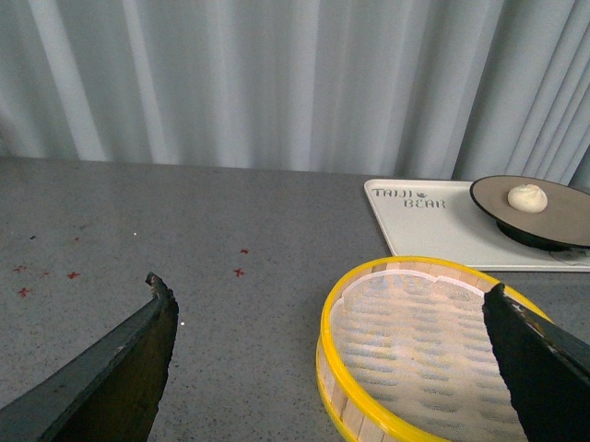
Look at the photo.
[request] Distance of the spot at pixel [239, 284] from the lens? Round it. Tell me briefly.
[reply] The depth is 46 centimetres.
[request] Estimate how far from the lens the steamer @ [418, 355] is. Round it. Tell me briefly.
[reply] The depth is 36 centimetres.
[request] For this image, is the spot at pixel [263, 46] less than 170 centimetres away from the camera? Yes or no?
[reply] yes
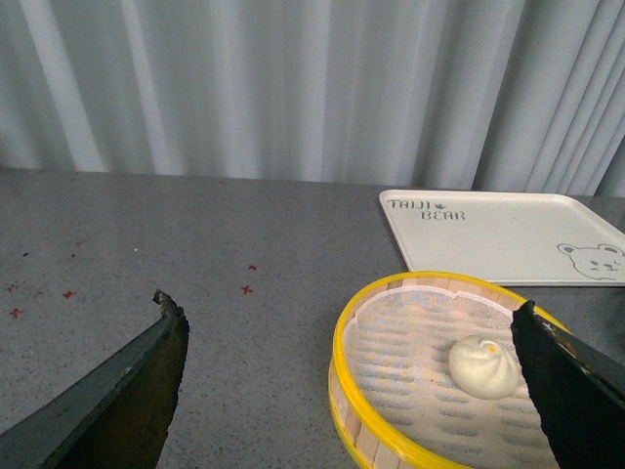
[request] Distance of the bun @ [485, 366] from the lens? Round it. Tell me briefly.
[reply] The depth is 33 centimetres.
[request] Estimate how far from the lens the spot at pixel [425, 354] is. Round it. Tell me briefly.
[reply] The depth is 38 centimetres.
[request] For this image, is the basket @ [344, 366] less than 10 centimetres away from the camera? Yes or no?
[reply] no
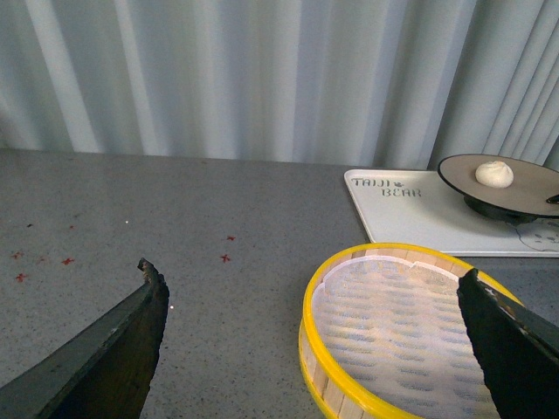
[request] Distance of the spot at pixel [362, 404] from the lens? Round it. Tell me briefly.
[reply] The depth is 24 centimetres.
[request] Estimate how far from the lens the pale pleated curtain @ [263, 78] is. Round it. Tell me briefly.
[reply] The depth is 69 centimetres.
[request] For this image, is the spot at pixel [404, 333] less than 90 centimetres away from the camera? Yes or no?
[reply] yes
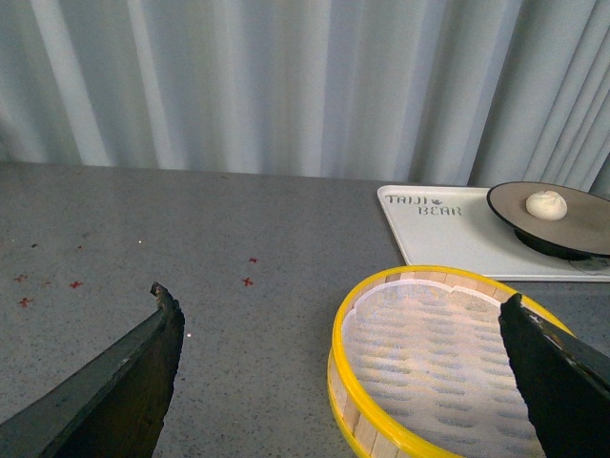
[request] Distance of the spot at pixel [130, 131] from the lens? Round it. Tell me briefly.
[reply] The depth is 75 centimetres.
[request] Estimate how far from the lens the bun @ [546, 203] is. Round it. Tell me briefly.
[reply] The depth is 59 centimetres.
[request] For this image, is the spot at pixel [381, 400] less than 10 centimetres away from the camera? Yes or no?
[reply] no
